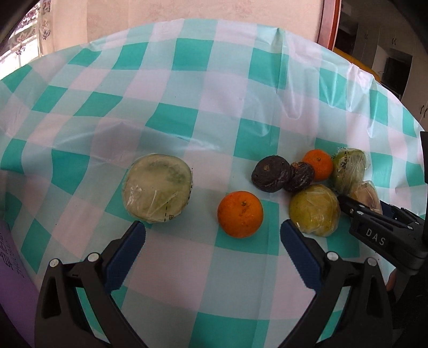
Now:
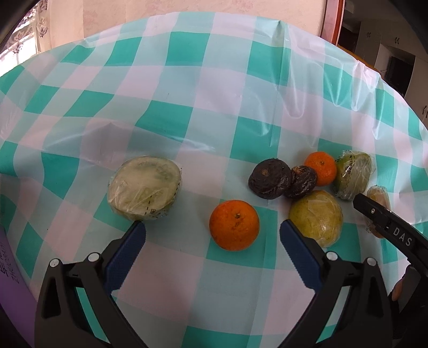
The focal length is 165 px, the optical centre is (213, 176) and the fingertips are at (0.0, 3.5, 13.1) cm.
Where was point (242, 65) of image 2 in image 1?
[243, 71]
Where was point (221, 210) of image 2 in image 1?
[228, 199]
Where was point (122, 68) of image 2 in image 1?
[130, 72]
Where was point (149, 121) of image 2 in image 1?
[158, 121]
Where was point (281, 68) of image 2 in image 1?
[279, 73]
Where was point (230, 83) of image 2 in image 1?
[233, 87]
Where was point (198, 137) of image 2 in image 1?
[204, 137]
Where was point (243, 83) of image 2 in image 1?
[244, 87]
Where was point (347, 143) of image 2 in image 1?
[342, 141]
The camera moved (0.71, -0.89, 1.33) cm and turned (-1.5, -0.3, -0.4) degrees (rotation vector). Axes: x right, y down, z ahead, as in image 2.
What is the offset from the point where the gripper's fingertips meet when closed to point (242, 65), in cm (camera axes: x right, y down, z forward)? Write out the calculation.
In image 1: (243, 71)
Lens distortion: too large to triangulate
Depth ≈ 17.2 cm
Right of the camera ≈ 3.6 cm
Down from the camera ≈ -13.9 cm
From the fingertips = (right, down, depth) - fingertips = (3.6, -13.9, 17.2) - (0.0, 3.5, 13.1) = (3.6, -17.4, 4.1) cm
Between the fingers? no
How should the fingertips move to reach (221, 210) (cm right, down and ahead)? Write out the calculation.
In image 1: (228, 199)
Lens distortion: small
Corrected for the turn = (228, 199) rotated by (1.5, 0.3, 0.4) degrees = (229, 195)
Parallax in y = 195 - 210 = -15 px
Pixels from centre = 195 - 176 = 19 px
Depth = (focal length * move down - pixels from centre * move ahead) / parallax = (165 * (-0.89) - 19 * 1.33) / (-15) = (-146.85 - 25.27) / (-15) = -172.12 / (-15) = 11.5 cm
Right of the camera = (x - centre x) * depth / focal length = (221 - 213) * 11.5 / 165 = 0.6 cm
Down from the camera = (y - centre y) * depth / focal length = (210 - 176) * 11.5 / 165 = 2.4 cm
From the fingertips = (right, down, depth) - fingertips = (0.6, 2.4, 11.5) - (0.0, 3.5, 13.1) = (0.6, -1.1, -1.6) cm
Between the fingers? maybe
